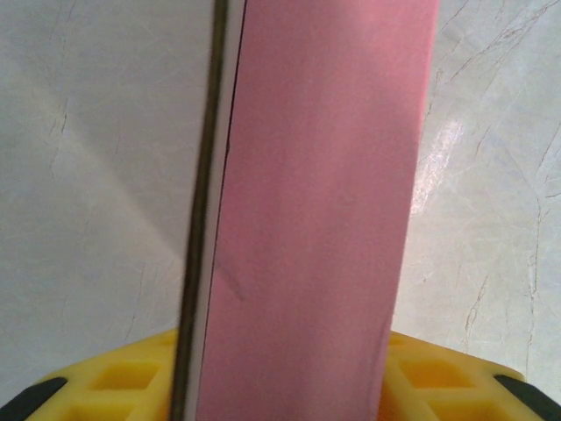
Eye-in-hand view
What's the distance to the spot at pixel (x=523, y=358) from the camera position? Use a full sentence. Along the camera's viewing axis, the spot at pixel (x=523, y=358) is 7.8 inches out.
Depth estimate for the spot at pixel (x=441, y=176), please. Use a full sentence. Seen from the camera, the spot at pixel (x=441, y=176) lies at a depth of 7.4 inches.
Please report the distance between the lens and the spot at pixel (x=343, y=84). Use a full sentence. The estimated depth of the spot at pixel (x=343, y=84) from the camera is 2.2 inches.
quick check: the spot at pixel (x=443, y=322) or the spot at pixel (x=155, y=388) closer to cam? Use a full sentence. Looking at the spot at pixel (x=443, y=322) and the spot at pixel (x=155, y=388), what sits nearer the lens is the spot at pixel (x=155, y=388).
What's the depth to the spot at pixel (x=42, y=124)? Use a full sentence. From the viewpoint of this photo, the spot at pixel (x=42, y=124) is 6.6 inches away.
